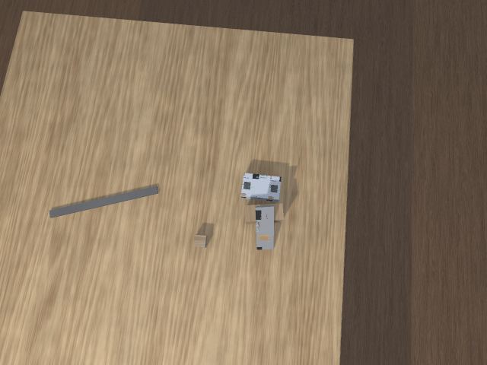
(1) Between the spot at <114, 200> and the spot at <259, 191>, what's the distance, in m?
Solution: 0.353m.
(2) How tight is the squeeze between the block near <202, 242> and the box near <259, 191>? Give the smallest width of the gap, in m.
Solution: 0.122m.
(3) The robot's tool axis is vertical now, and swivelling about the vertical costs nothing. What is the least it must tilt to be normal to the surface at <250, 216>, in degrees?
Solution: 0°.
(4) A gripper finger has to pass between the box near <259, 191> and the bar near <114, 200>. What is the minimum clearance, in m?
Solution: 0.203m.
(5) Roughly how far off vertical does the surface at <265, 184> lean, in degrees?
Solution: 90°.
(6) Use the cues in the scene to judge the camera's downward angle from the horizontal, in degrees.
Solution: 78°.
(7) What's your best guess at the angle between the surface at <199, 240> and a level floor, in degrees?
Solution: 0°.
